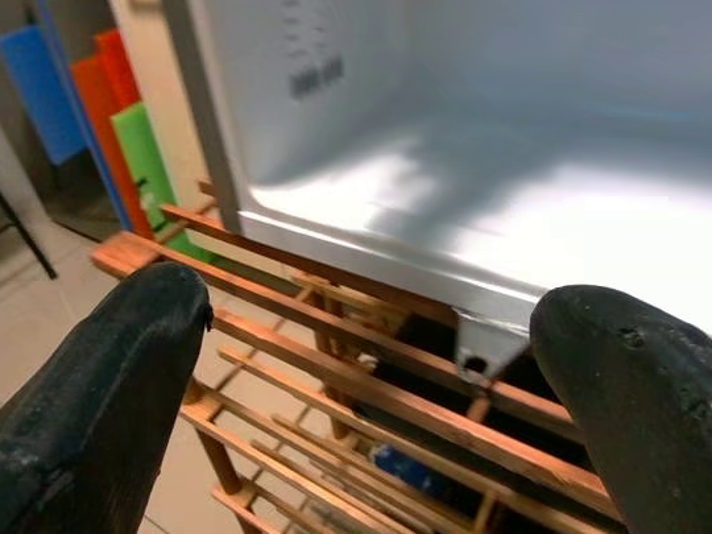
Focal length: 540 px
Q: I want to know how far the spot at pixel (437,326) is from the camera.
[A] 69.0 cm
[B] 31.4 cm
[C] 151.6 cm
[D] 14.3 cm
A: B
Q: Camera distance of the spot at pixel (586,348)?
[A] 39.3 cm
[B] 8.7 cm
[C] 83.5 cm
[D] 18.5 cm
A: B
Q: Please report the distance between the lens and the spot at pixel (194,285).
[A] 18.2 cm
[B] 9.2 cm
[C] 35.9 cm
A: B
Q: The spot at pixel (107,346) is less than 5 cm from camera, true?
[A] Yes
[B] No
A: B
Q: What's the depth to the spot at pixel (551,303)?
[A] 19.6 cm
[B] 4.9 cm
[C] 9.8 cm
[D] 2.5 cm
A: C
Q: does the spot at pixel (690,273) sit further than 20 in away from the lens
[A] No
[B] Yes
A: A
